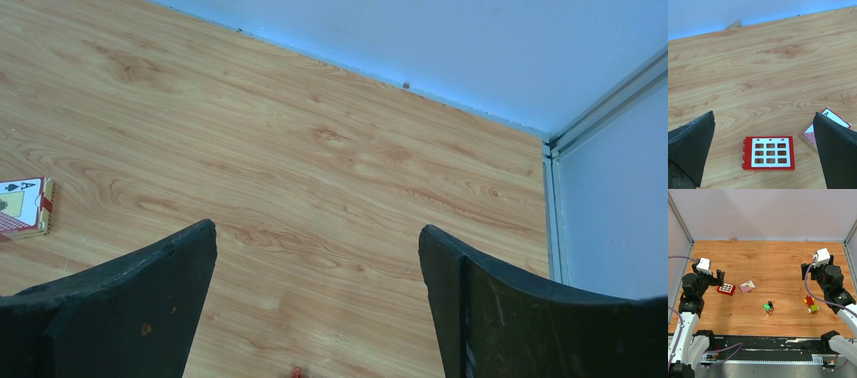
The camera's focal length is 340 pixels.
Where does the card pack at (x=24, y=206) sit, left or right, with respect to the gripper? Tell me briefly.
Answer:
Should be left.
Measured only along the gripper's pointing direction, how far away from the fingertips is the card pack at (x=24, y=206)? Tell me briefly.
Answer:
5.4 inches ahead.
